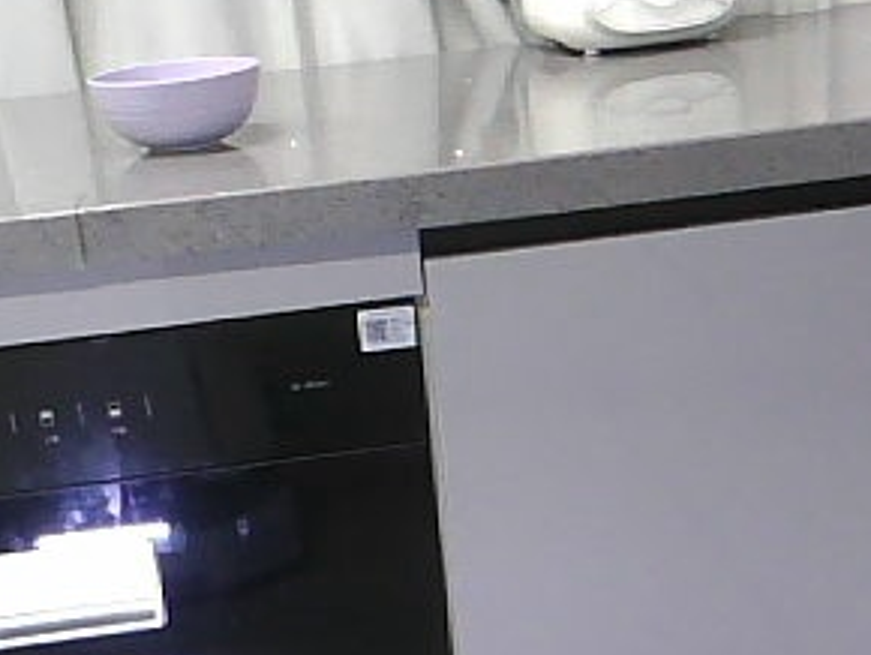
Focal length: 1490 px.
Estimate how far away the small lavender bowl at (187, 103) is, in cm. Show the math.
True size ≈ 11.2 cm
Edge pixels: (103, 103), (253, 103)
Size in pixels = 253 − 103 = 150 px
Distance from the camera = focal length × true size / size in pixels = 1490 × 11.2 / 150 = 111.3 cm
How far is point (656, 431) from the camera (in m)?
1.11
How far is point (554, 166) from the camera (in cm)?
101.7
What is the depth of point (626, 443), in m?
1.11
